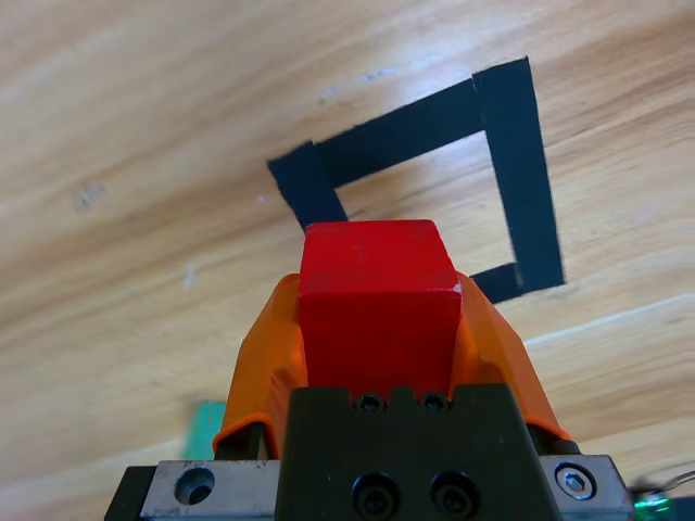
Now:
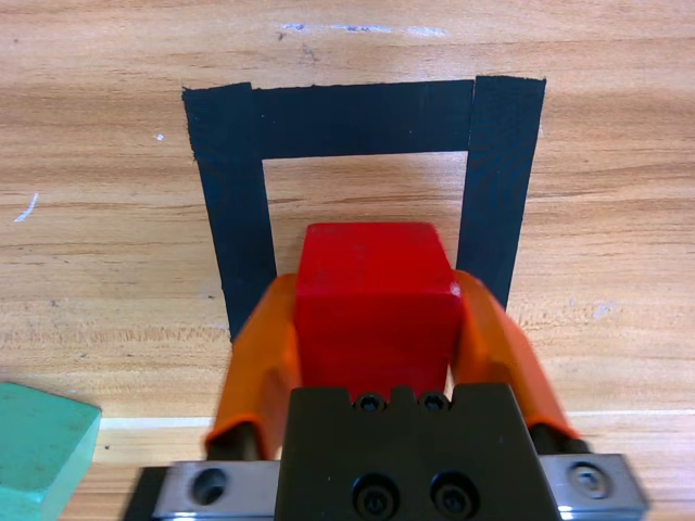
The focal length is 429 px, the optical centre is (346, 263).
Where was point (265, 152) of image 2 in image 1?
[334, 184]
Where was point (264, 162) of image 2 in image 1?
[335, 190]
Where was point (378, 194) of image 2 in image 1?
[427, 185]
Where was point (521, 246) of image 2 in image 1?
[554, 185]
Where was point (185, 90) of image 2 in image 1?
[268, 162]
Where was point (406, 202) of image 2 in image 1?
[450, 183]
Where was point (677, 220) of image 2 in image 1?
[683, 120]
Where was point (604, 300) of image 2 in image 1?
[642, 204]
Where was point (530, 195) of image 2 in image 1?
[546, 145]
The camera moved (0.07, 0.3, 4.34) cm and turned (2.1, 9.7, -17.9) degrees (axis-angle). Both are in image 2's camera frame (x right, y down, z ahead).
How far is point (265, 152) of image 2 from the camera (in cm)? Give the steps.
Same point in image 1: (334, 184)
Lens distortion: small
With the camera's turn undone = (334, 184) rotated by (-2.1, -9.7, 17.9) degrees = (285, 188)
Shift in y = 188 − 152 = 36 px
Pixels from centre = 188 − 263 = -75 px
Depth = (focal length × move down − pixels from centre × move ahead) ÷ shift = (429 × 0.3 − (-75) × 4.34) ÷ 36 = (128.7 − (-325.5)) ÷ 36 = 454.2 ÷ 36 = 12.6 cm
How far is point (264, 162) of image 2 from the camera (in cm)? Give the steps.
Same point in image 1: (335, 190)
Lens distortion: small
With the camera's turn undone = (335, 190) rotated by (-2.1, -9.7, 17.9) degrees = (284, 194)
Shift in y = 194 − 162 = 32 px
Pixels from centre = 194 − 263 = -69 px
Depth = (focal length × move down − pixels from centre × move ahead) ÷ shift = (429 × 0.3 − (-69) × 4.34) ÷ 32 = (128.7 − (-299.46)) ÷ 32 = 428.16 ÷ 32 = 13.4 cm
